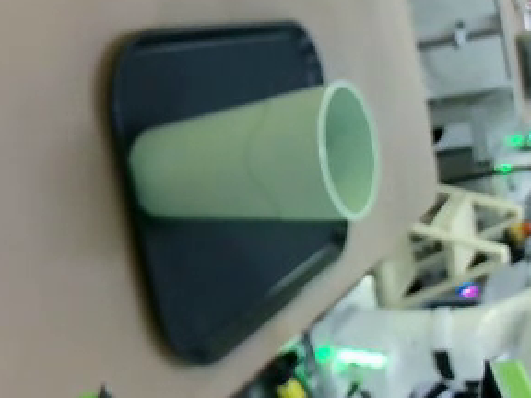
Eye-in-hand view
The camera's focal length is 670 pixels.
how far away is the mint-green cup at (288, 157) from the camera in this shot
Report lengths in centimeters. Around 39.2 centimeters.
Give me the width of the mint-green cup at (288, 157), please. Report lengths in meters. My estimate is 0.072 meters.
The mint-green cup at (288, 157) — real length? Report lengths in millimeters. Approximately 171 millimeters.
